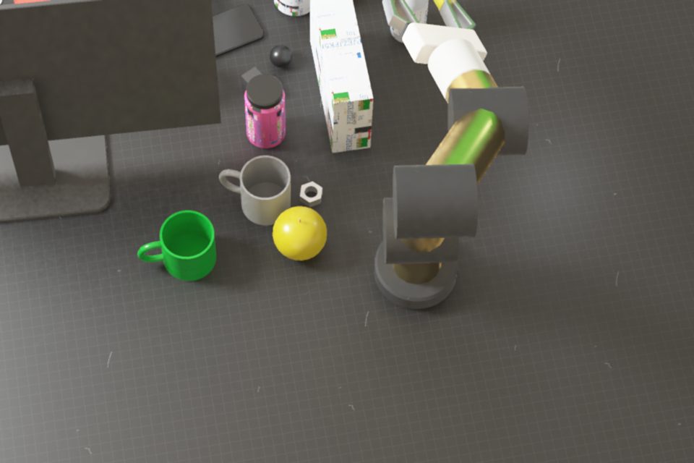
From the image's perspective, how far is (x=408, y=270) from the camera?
2.81m

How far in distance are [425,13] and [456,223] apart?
66.5cm

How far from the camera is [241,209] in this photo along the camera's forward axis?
2.94 meters

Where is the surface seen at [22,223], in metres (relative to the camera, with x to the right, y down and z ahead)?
(-0.500, -0.012, 2.918)

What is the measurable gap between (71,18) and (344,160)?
0.57 metres

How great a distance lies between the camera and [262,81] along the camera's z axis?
288.7 centimetres

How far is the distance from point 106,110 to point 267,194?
0.29 m

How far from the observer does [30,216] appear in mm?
2914

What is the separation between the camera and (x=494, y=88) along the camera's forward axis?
2.66 m

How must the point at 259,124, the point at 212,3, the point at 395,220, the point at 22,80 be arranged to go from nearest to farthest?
the point at 395,220 → the point at 22,80 → the point at 259,124 → the point at 212,3

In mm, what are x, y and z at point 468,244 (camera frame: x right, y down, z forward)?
(186, 19, 2916)

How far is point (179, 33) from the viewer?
2.66 meters

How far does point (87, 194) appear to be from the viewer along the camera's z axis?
2.93 metres

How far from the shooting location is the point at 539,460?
108.59 inches

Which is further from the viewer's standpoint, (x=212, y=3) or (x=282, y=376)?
(x=212, y=3)

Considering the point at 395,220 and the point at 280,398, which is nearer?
the point at 395,220

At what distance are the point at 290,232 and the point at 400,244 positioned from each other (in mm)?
200
